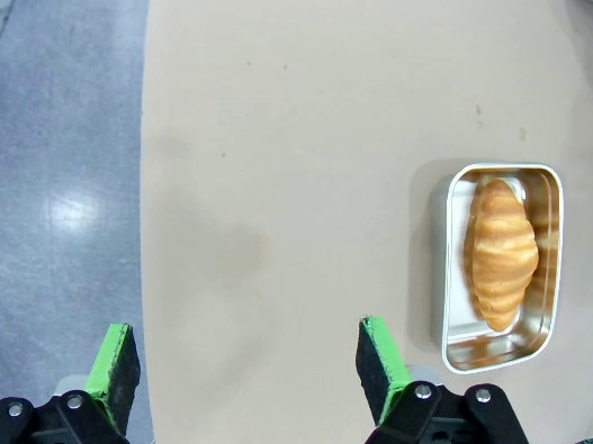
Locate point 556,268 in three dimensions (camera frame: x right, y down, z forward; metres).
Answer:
(0.252, 0.044, 0.340)

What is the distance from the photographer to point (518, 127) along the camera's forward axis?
1.219 feet

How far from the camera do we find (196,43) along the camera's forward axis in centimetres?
33.8

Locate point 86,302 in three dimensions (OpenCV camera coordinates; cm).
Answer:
(-68.2, 26.6, 119.3)

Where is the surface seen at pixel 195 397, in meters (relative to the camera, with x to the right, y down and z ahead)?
(-0.099, 0.176, 0.373)

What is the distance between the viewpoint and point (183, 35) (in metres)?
0.336

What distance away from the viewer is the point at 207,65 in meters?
0.341

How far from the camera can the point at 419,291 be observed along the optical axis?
1.246 ft

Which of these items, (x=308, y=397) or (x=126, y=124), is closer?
(x=308, y=397)

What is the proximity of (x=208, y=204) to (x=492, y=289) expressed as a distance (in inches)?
10.73

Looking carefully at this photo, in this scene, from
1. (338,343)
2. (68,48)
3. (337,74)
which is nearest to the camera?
(337,74)

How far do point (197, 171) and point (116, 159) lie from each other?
93.4 centimetres

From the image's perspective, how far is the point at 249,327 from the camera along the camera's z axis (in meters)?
0.370

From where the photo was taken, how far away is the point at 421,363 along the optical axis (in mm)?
388

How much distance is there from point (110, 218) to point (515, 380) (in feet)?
3.749

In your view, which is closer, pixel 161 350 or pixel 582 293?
pixel 161 350

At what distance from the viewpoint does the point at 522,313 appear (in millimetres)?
379

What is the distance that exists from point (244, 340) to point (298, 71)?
0.252 metres

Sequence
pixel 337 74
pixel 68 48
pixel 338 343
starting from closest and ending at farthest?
pixel 337 74, pixel 338 343, pixel 68 48

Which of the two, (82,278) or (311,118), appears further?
(82,278)

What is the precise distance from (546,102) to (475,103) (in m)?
0.095

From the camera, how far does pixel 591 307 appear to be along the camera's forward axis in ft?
1.323

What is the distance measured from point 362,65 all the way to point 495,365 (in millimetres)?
307
